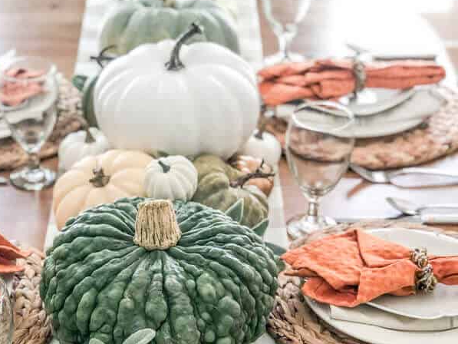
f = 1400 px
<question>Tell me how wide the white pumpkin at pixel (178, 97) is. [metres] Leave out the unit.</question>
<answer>0.23</answer>
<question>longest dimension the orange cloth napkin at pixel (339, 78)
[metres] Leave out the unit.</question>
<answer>0.31</answer>
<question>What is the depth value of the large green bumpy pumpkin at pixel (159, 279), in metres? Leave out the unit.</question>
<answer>1.62</answer>
